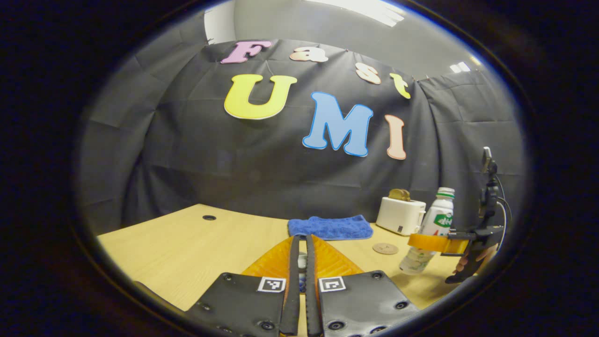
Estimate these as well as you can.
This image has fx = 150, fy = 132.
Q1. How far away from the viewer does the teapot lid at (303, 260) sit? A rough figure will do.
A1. ~9 cm

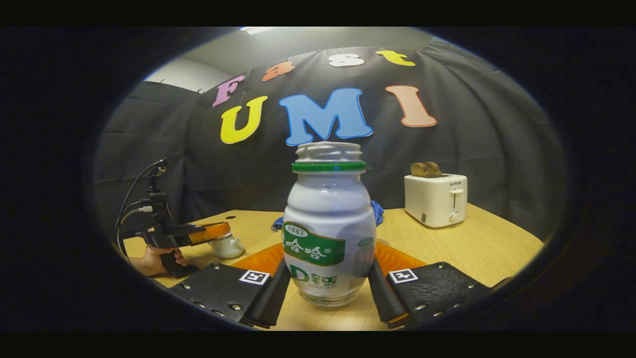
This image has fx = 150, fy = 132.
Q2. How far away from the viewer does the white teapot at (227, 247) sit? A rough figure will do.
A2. ~26 cm

